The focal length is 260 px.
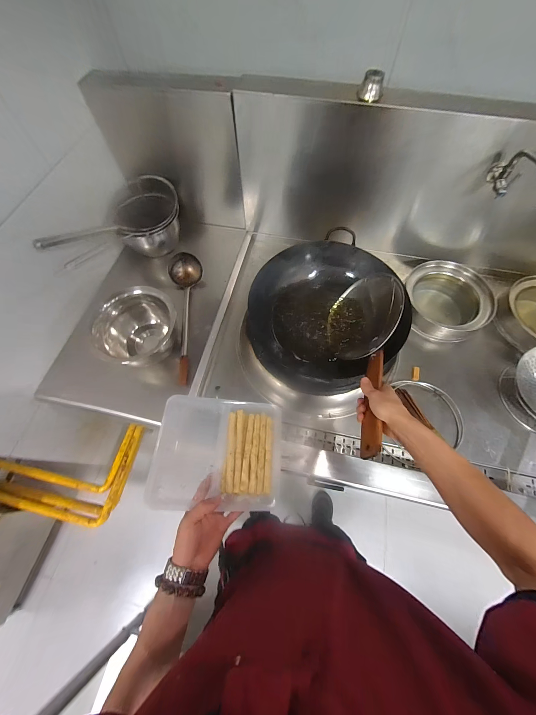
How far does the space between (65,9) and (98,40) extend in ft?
0.330

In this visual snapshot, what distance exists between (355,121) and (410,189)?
0.358 m

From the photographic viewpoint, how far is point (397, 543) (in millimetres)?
1290

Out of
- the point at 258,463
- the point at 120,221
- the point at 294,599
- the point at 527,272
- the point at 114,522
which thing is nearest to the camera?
the point at 294,599

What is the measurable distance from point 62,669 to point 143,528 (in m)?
0.620

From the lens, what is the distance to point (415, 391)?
0.886 m

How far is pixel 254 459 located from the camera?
1.659 feet

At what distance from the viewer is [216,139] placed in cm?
115.8

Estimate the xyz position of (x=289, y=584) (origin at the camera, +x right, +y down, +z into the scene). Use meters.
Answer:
(0.032, 0.333, 0.383)

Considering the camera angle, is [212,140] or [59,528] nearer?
[212,140]

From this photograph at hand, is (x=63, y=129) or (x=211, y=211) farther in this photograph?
(x=211, y=211)

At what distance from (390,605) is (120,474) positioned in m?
1.130

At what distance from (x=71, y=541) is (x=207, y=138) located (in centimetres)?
204.3

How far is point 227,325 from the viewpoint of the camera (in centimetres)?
98.1

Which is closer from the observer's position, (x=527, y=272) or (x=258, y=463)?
(x=258, y=463)

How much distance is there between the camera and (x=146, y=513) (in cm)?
162.0

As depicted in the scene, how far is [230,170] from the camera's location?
4.022 feet

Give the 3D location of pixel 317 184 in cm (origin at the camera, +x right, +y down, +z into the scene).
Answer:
(22.7, -79.9, 120.4)

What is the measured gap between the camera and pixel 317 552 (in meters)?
0.483

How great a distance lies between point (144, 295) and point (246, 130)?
930mm

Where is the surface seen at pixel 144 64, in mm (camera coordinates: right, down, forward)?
(-470, -1110, 990)

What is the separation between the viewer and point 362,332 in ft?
2.684

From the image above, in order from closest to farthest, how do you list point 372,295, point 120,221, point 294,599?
1. point 294,599
2. point 372,295
3. point 120,221
